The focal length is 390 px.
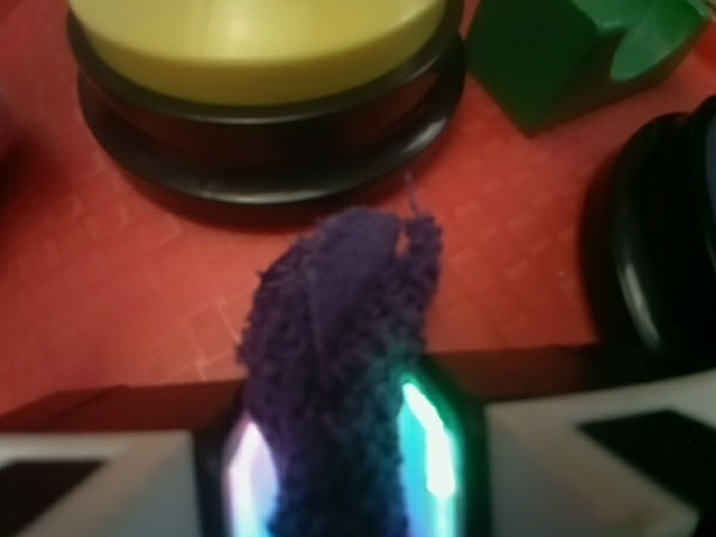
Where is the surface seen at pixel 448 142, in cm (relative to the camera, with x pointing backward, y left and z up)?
(-9.4, -2.2, 3.1)

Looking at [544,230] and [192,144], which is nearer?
[192,144]

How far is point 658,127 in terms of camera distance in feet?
0.262

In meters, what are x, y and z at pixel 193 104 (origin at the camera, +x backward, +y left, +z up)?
(-0.060, 0.027, 0.027)

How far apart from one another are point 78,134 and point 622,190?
12.3 centimetres

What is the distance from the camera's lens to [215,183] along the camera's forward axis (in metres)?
0.071

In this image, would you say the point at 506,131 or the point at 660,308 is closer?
the point at 660,308

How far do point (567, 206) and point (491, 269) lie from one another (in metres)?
0.027

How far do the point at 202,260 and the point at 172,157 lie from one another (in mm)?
22

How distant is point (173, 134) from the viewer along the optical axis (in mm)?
64

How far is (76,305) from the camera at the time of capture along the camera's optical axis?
7.4 centimetres

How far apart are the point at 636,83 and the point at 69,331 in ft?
0.488

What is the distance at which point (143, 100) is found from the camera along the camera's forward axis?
2.37 inches

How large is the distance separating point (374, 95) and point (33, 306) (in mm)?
80

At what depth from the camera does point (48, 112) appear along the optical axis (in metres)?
0.087

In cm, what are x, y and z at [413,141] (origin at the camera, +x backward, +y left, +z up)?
(-7.8, -1.1, 2.6)

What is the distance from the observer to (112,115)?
0.237 ft

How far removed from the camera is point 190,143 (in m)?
0.066

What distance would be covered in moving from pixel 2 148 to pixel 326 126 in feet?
0.245

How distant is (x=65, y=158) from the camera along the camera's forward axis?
8.4 centimetres

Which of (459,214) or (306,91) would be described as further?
(459,214)
